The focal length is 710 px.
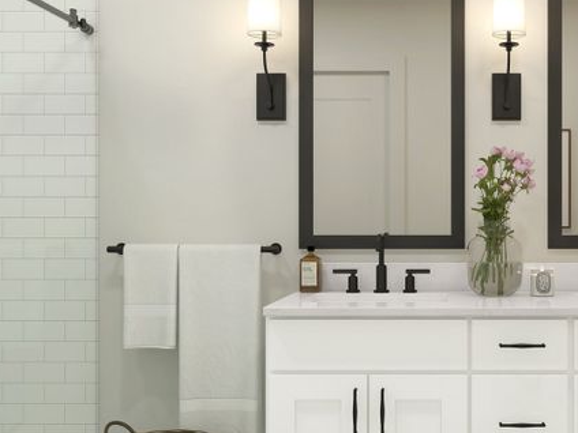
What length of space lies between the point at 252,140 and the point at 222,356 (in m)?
0.78

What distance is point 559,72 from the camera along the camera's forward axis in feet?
7.98

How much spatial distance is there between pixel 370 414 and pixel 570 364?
0.61 metres

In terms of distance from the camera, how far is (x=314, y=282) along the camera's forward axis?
2537 millimetres

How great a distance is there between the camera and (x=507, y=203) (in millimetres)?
2369

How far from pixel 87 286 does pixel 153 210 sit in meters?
0.35

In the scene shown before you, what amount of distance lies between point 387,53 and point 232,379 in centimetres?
129

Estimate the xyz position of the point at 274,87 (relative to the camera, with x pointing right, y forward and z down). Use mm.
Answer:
(-38, 2648, -469)

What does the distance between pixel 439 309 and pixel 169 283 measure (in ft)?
3.35

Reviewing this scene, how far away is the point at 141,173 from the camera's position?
2777mm

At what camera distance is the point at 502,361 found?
78.7 inches

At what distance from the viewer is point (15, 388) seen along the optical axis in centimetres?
239

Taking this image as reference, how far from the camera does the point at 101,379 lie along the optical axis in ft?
9.20

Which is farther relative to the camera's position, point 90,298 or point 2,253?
point 90,298

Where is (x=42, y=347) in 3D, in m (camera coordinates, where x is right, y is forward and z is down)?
(-0.77, 2.52, 0.43)

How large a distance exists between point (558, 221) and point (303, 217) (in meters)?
0.93

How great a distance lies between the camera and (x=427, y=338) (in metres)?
2.05

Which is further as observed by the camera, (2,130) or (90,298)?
(90,298)

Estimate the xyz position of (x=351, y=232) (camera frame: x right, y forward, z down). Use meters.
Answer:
(0.24, 2.61, 0.06)

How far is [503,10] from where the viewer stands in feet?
7.77

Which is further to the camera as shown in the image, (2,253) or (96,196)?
(96,196)
